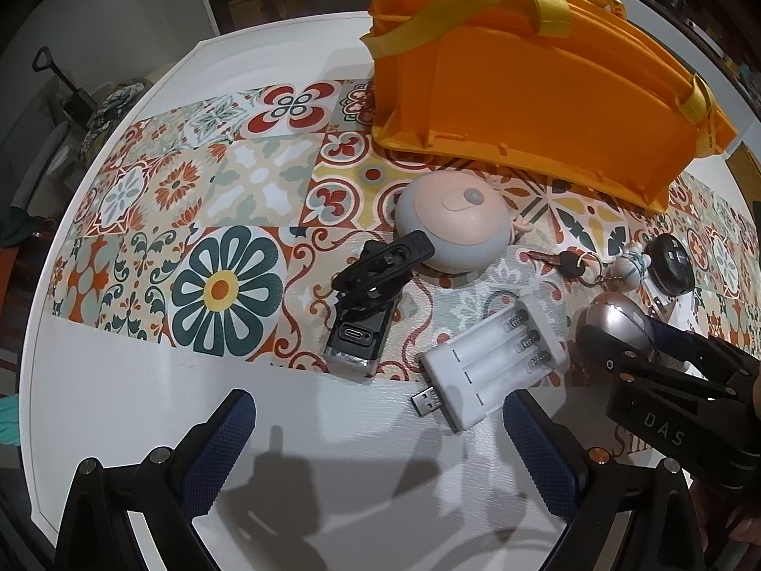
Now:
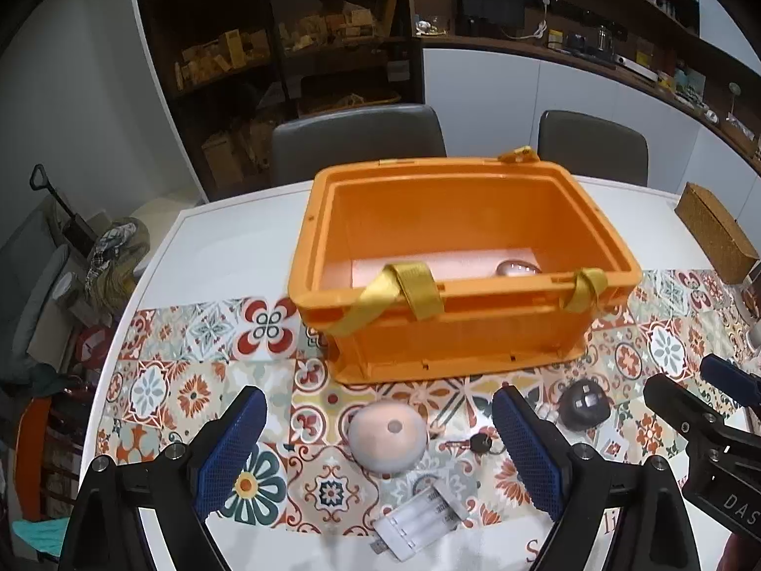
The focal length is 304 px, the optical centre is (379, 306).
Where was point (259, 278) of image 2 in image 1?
[287, 72]
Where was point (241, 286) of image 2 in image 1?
[264, 79]
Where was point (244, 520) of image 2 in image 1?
[207, 347]
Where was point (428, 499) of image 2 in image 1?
[507, 327]
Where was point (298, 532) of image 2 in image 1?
[291, 368]
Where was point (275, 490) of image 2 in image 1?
[263, 296]
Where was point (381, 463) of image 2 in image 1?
[448, 250]
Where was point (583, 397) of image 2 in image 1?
[674, 251]
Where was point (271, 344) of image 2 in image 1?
[293, 120]
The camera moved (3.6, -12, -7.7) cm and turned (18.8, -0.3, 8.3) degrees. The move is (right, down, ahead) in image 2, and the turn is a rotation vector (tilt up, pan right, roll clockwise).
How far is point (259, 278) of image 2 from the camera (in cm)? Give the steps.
In image 1: (287, 72)
Lens distortion: too large to triangulate
Depth by eye: about 42.0 cm
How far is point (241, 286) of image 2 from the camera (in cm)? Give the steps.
In image 1: (264, 79)
Lens distortion: too large to triangulate
Depth by eye: about 41.4 cm
